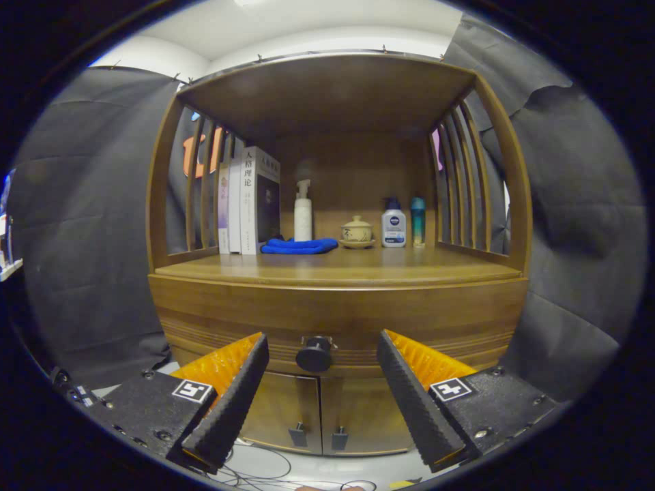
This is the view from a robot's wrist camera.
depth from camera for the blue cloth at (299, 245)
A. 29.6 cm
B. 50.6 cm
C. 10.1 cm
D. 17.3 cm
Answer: B. 50.6 cm
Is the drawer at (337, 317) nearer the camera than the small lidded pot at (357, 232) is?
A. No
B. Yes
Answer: B. Yes
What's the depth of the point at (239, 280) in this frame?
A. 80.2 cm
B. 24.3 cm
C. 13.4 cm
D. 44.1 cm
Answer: B. 24.3 cm
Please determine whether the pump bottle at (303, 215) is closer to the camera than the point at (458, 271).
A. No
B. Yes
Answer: A. No
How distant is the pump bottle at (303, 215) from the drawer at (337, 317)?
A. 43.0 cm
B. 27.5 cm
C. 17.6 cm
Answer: A. 43.0 cm
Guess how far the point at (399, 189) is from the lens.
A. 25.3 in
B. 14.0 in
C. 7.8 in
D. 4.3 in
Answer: A. 25.3 in
